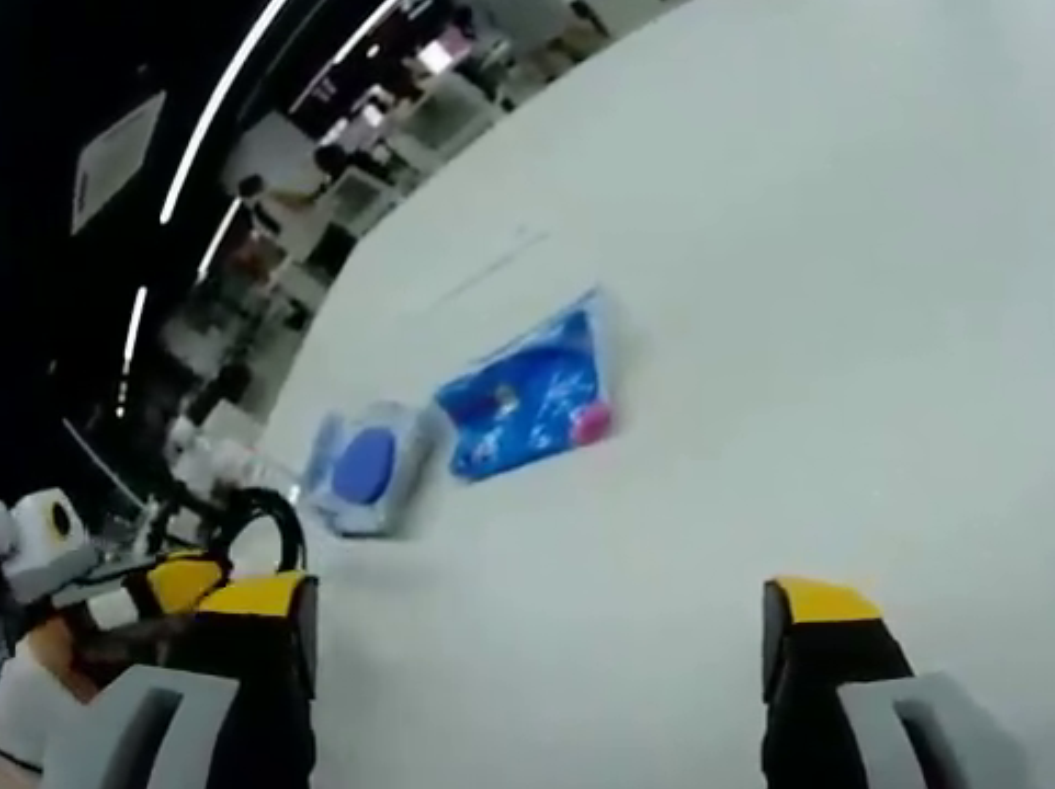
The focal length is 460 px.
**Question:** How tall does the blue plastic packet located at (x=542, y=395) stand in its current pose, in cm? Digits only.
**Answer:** 3.1

